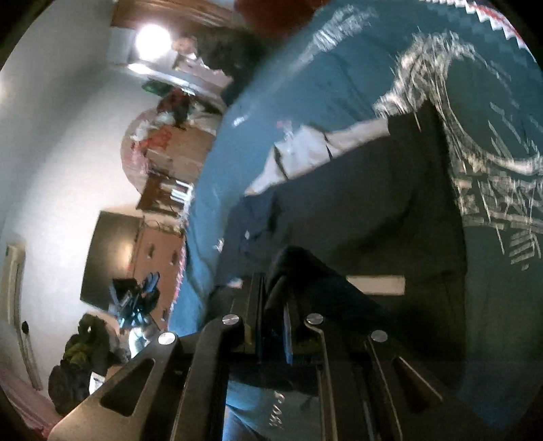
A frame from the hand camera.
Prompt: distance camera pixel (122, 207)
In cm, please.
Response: 183.3

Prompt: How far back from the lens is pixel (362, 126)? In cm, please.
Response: 28.7

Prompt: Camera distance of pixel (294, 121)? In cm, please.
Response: 45.5

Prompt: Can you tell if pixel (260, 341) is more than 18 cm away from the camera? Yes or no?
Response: No.

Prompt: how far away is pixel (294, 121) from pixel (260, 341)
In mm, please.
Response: 487

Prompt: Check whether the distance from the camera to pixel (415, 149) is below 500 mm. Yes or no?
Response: Yes.

